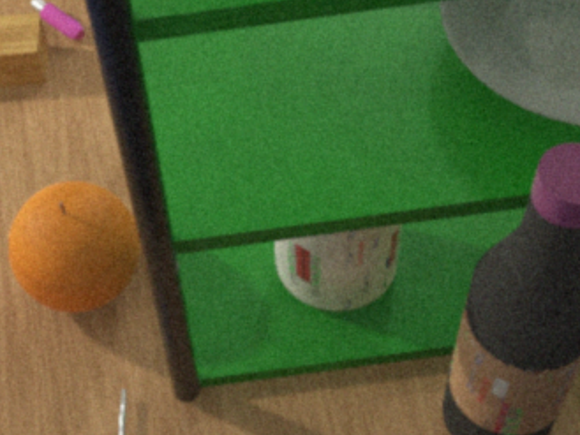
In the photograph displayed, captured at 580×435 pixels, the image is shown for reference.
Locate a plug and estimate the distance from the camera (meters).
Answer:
(59, 20), 0.799 meters

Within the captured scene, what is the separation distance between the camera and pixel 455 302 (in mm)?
667

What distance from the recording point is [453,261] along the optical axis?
0.68m

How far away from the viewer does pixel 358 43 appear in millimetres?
583

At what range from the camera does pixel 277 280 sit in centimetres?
67.6

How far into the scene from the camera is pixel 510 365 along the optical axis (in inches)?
20.86

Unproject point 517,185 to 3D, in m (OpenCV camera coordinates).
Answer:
(0.106, -0.015, 0.531)

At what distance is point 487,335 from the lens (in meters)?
0.52

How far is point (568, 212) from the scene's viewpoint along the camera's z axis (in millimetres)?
446

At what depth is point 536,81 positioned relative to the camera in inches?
21.93
